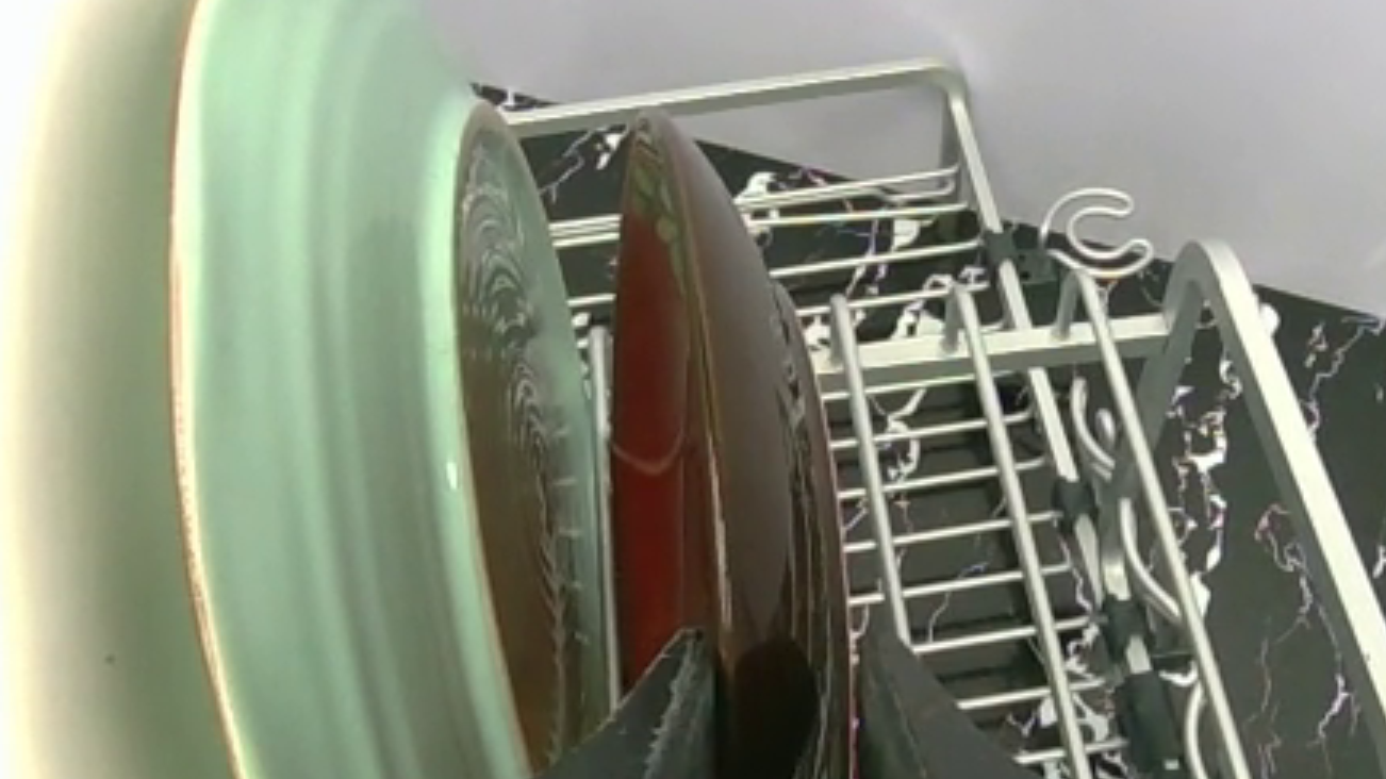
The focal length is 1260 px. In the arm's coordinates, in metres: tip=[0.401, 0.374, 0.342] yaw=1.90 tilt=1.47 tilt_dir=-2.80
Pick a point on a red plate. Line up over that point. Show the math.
Red plate: pixel (729, 544)
Where the gripper would land: (788, 676)
Gap right in the picture ≈ -0.006 m
Gap up in the picture ≈ 0.013 m
Picture right, in the arm's axes = (cos(yaw), sin(yaw)) = (cos(1.90), sin(1.90)) = (-0.323, 0.946)
Picture up, in the arm's axes = (-sin(yaw), cos(yaw)) = (-0.946, -0.323)
Move = gap right * picture right + gap up * picture up = -0.006 * (-0.323, 0.946) + 0.013 * (-0.946, -0.323) = (-0.010, -0.010) m
New position = tip + move = (0.401, 0.374) + (-0.010, -0.010) = (0.391, 0.364) m
Distance to move = sqrt((-0.010)^2 + (-0.010)^2) = 0.014 m
Lined up before moving (within 0.02 m)? 0.014 < 0.02, so yes
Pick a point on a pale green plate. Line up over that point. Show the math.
Pale green plate: pixel (381, 400)
Where the gripper would land: (788, 676)
Gap right in the picture ≈ -0.047 m
Gap up in the picture ≈ 0.027 m
Picture right, in the arm's axes = (cos(yaw), sin(yaw)) = (cos(1.90), sin(1.90)) = (-0.323, 0.946)
Picture up, in the arm's axes = (-sin(yaw), cos(yaw)) = (-0.946, -0.323)
Move = gap right * picture right + gap up * picture up = -0.047 * (-0.323, 0.946) + 0.027 * (-0.946, -0.323) = (-0.010, -0.053) m
New position = tip + move = (0.401, 0.374) + (-0.010, -0.053) = (0.391, 0.321) m
Distance to move = sqrt((-0.010)^2 + (-0.053)^2) = 0.054 m
Lined up before moving (within 0.02 m)? 0.054 >= 0.02, so no
